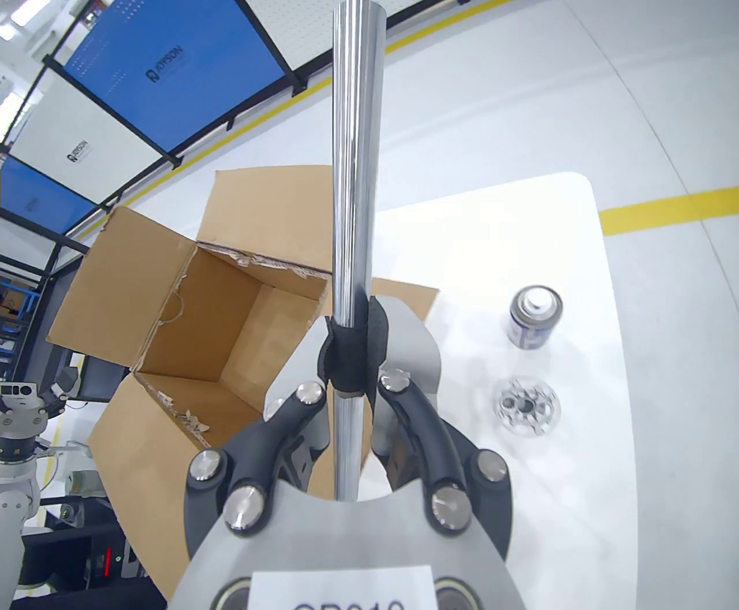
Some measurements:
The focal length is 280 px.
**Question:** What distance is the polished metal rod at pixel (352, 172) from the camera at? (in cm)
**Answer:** 9.2 cm.

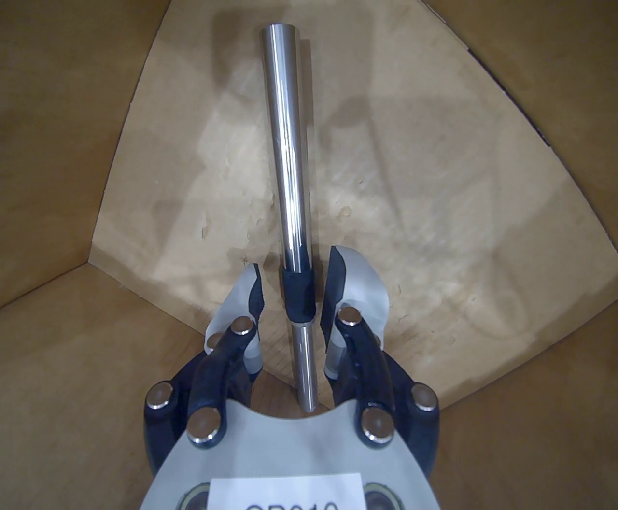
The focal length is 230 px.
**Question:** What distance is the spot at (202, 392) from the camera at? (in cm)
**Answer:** 6.6 cm.

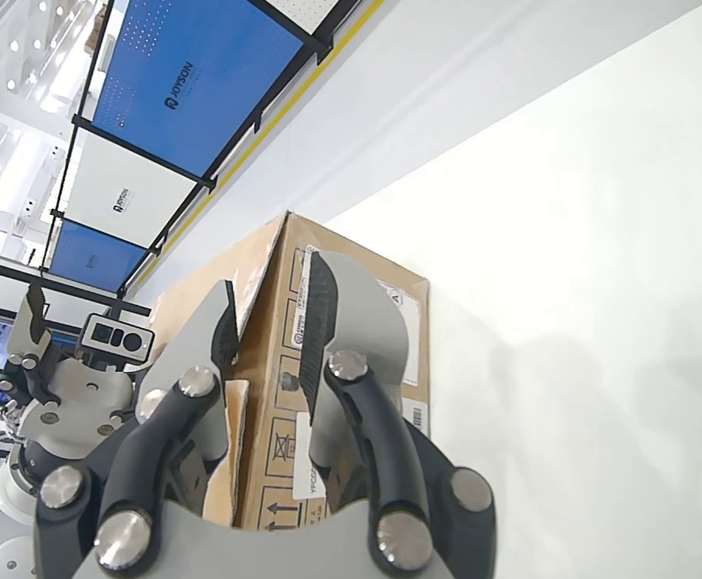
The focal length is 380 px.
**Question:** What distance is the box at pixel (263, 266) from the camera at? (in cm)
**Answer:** 25.7 cm.

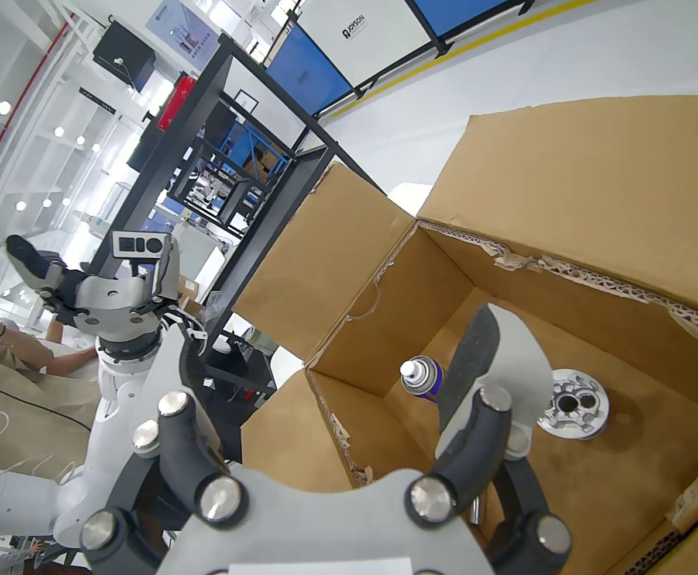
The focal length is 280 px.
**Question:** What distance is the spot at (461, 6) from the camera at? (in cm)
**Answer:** 195.4 cm.

